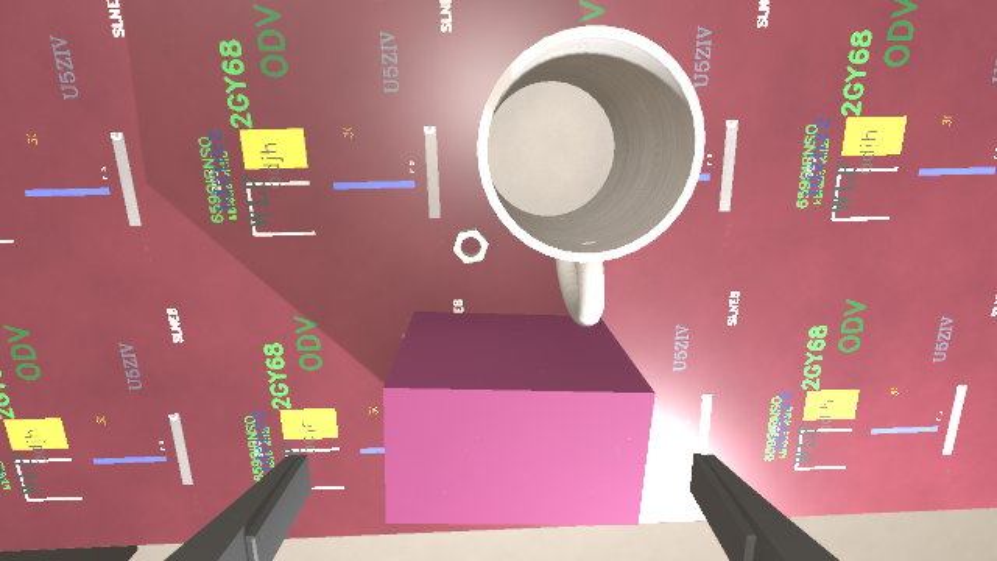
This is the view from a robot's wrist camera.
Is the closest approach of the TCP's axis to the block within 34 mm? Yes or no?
yes
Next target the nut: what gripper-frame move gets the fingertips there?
11 mm left / 35 mm up / 133 mm forward
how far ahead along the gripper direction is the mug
approximately 139 mm
